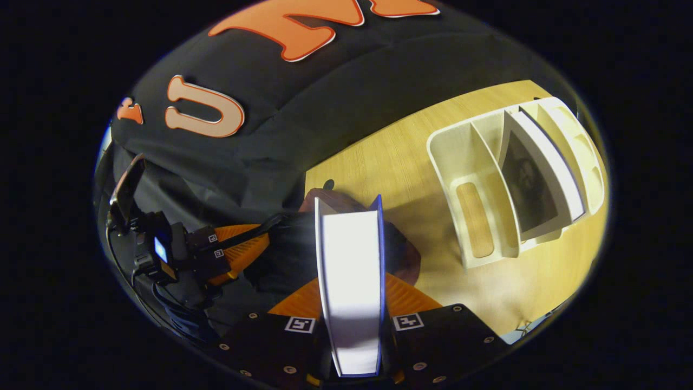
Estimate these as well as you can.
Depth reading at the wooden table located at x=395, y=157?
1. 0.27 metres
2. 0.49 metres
2. 0.49 metres
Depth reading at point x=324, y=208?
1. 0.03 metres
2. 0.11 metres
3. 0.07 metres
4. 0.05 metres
2. 0.11 metres
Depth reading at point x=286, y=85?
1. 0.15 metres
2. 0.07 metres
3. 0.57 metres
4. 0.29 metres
4. 0.29 metres
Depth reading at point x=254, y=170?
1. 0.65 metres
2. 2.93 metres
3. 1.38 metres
1. 0.65 metres
